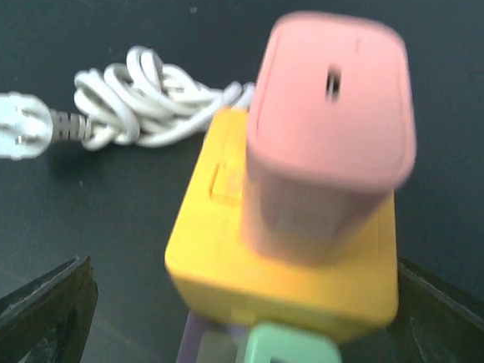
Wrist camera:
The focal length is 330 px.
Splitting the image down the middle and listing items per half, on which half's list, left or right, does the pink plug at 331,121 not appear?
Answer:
left
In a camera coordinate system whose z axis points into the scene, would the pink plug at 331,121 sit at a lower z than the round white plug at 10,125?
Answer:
yes
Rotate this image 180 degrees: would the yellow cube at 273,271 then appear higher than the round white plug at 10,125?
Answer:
yes
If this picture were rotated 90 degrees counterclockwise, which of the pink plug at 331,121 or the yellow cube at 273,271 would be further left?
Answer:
the pink plug
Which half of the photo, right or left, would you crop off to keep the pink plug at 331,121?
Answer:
left
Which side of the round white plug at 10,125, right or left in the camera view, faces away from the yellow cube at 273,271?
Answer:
left
